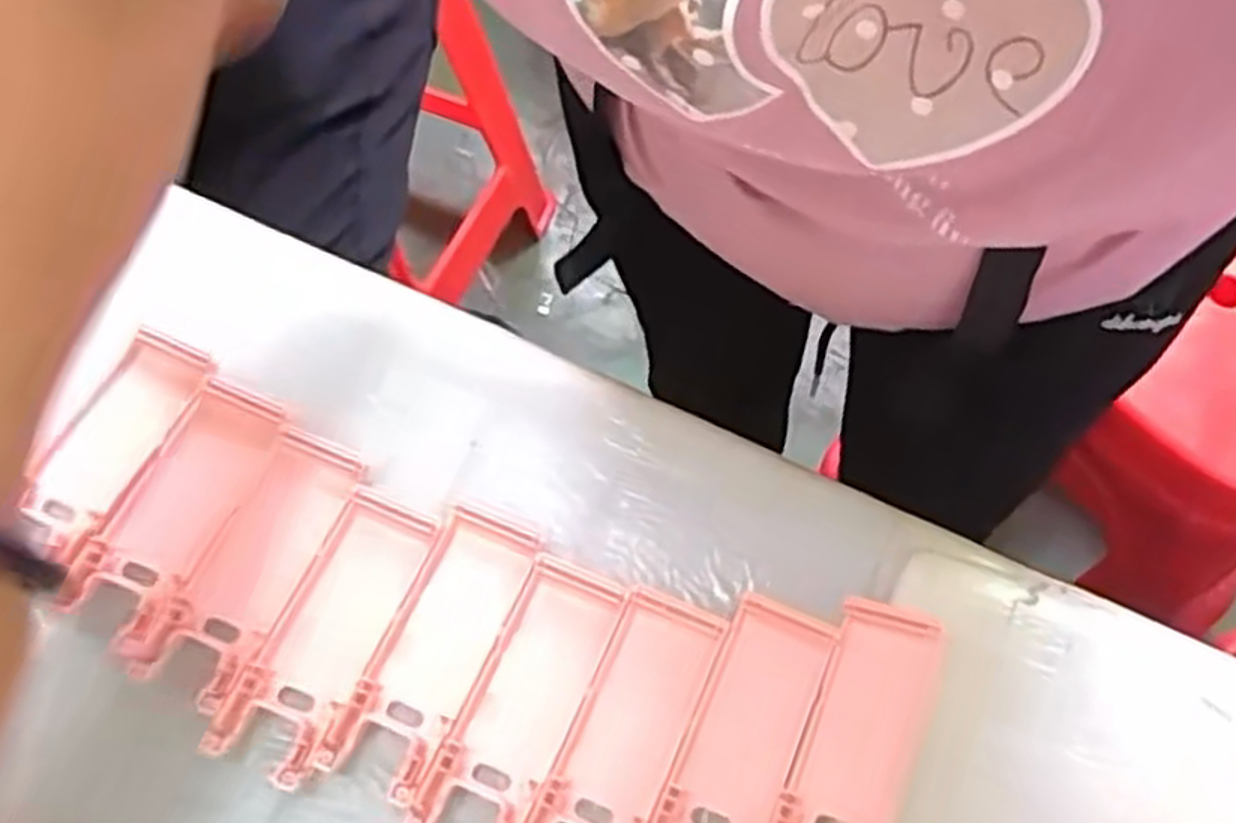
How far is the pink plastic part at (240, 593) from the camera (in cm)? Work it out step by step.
Edges: (360, 464), (198, 699)
True span ~ 10.9 cm
Span in pixels = sqrt((360 - 198)**2 + (699 - 464)**2) = 285 px
Focal length ~ 1020 px
Distance = focal length * true span / span in pixels = 1020 * 10.9 / 285 = 39.0 cm
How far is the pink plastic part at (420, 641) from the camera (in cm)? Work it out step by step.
Edges: (530, 536), (391, 801)
True span ~ 11.1 cm
Span in pixels = sqrt((530 - 391)**2 + (801 - 536)**2) = 299 px
Distance = focal length * true span / span in pixels = 1020 * 11.1 / 299 = 37.9 cm
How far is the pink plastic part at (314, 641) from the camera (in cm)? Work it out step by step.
Edges: (415, 514), (274, 778)
True span ~ 11.1 cm
Span in pixels = sqrt((415 - 274)**2 + (778 - 514)**2) = 299 px
Distance = focal length * true span / span in pixels = 1020 * 11.1 / 299 = 37.9 cm
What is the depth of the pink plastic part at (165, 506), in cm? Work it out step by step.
Edges: (272, 406), (121, 654)
True span ~ 11.2 cm
Span in pixels = sqrt((272 - 121)**2 + (654 - 406)**2) = 290 px
Distance = focal length * true span / span in pixels = 1020 * 11.2 / 290 = 39.4 cm
